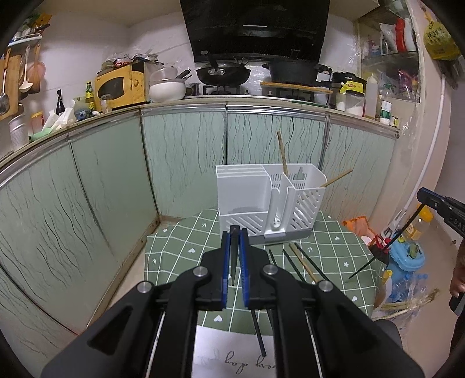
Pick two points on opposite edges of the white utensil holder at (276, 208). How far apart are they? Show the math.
Real span ≈ 18.5 cm
Edges: (271, 164), (272, 242)
Span in pixels = √((272 - 271)² + (242 - 164)²) = 78 px
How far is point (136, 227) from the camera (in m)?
0.86
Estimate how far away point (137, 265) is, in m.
0.83
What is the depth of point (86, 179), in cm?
49.6
